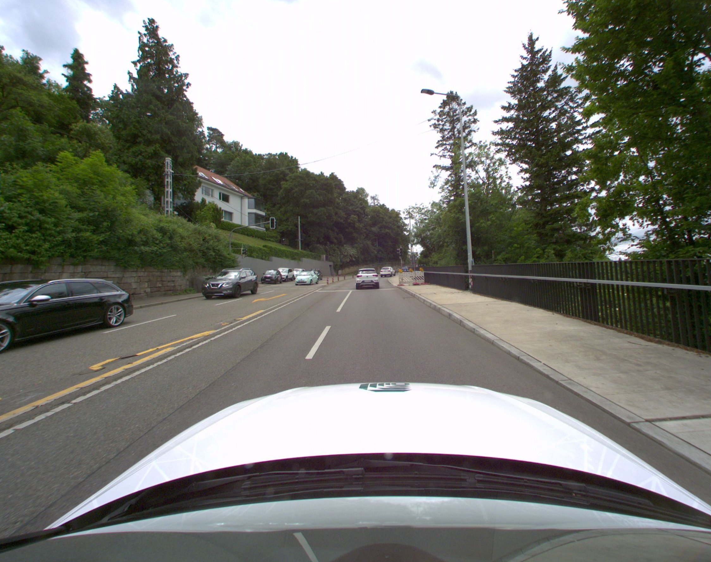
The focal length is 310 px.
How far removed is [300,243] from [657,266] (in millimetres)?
53377

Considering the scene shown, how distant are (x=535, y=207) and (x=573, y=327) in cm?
2284

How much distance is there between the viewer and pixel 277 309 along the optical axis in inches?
499

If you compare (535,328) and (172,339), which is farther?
(172,339)

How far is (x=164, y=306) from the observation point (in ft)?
49.8

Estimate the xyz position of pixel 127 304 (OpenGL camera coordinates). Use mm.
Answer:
(-6997, -703, -10163)

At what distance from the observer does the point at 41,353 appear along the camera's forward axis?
22.2 feet

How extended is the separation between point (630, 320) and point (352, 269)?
6565 centimetres

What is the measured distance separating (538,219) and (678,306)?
16607 millimetres

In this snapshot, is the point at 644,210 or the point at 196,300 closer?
the point at 644,210

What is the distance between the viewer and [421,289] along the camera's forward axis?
58.9 ft

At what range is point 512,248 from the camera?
19.0 metres

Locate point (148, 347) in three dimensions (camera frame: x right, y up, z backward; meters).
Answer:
(-4.36, -1.36, -6.97)

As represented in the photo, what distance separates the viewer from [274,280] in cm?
3430

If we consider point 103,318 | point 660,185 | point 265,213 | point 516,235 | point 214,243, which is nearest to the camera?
point 660,185

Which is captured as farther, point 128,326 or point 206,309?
point 206,309

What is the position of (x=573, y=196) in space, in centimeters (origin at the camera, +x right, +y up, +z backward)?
(1530, 582, -2009)

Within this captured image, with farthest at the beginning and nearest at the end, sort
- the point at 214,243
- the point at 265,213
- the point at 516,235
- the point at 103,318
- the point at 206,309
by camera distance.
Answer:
the point at 265,213 → the point at 214,243 → the point at 516,235 → the point at 206,309 → the point at 103,318

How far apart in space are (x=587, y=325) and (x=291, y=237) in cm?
6446

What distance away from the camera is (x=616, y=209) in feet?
23.5

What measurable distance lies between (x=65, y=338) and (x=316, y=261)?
49.6 meters

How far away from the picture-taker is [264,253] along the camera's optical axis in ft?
135

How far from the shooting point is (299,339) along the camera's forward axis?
23.2 ft
